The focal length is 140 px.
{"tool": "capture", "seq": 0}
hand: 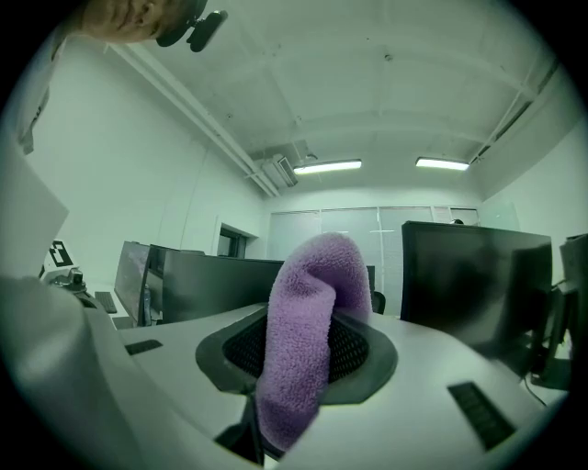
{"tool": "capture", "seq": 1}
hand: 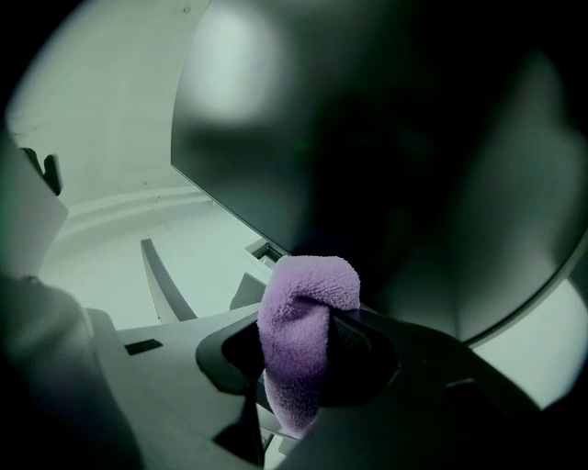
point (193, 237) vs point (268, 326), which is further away point (193, 237)
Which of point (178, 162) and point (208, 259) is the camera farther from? point (208, 259)
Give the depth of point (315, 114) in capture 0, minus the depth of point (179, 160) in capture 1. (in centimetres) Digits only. 190
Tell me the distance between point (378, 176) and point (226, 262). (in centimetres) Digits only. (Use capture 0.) 340
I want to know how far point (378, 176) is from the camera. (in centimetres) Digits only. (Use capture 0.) 265
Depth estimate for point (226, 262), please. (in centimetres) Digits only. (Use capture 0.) 16
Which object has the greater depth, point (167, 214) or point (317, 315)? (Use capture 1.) point (167, 214)
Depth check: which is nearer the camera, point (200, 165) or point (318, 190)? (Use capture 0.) point (200, 165)
